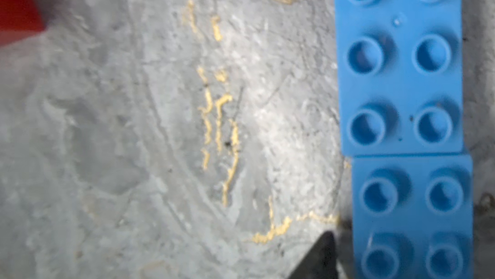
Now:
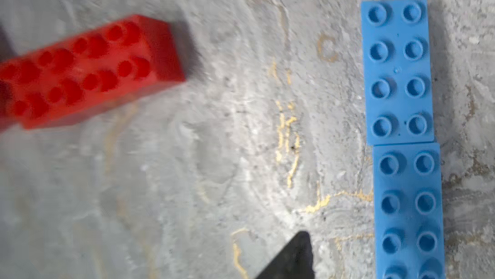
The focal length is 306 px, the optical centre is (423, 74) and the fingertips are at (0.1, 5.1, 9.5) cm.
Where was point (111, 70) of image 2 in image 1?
out of view
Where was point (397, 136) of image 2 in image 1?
[396, 142]
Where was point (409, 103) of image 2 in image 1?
[419, 83]
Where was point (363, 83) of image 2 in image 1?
[336, 43]
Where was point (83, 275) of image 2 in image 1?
out of view
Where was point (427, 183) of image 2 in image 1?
[449, 225]
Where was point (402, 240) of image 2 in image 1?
out of view
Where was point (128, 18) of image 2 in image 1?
out of view
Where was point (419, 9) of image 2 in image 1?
out of view
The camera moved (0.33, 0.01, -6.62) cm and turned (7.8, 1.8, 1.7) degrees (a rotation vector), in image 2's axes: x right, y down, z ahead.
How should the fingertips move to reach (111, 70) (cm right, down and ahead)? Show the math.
In image 1: out of view, so can't triangulate
Estimated depth: about 14.4 cm
Right of the camera = (x - centre x) * depth / focal length = (111 - 423) * 14.4 / 306 = -14.7 cm
Down from the camera = (y - centre y) * depth / focal length = (70 - 74) * 14.4 / 306 = -0.2 cm
From the fingertips = (right, down, depth) - fingertips = (-14.7, -0.2, 14.4) - (0.1, 5.1, 9.5) = (-14.8, -5.3, 4.9) cm
Is that point where the fingertips would close? no
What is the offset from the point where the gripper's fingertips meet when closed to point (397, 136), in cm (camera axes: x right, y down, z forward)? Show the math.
In image 1: (396, 142)
Lens distortion: small
Without the rotation = (396, 142) rotated by (-7.8, -1.8, -1.7) degrees = (388, 189)
Parallax in y = 189 - 136 = 53 px
Pixels from centre = 189 - 74 = 115 px
Depth = (focal length * move down - pixels from centre * move ahead) / parallax = (306 * 0.01 - 115 * (-6.62)) / 53 = (3.06 - (-761.3)) / 53 = 764.36 / 53 = 14.4 cm
Right of the camera: about -1.2 cm
Down from the camera: about 2.7 cm
From the fingertips = (right, down, depth) - fingertips = (-1.2, 2.7, 14.4) - (0.1, 5.1, 9.5) = (-1.3, -2.4, 4.9) cm
Is that point where the fingertips would close? no
